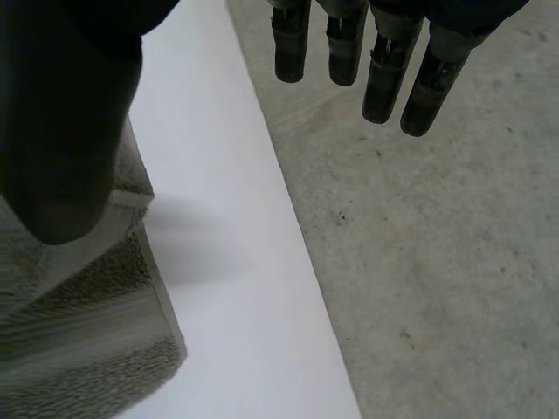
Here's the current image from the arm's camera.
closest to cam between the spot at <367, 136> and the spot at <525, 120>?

spot at <525, 120>

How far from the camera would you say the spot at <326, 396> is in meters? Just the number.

0.446

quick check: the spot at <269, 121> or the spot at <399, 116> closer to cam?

spot at <399, 116>

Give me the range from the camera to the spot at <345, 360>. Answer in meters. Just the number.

0.548

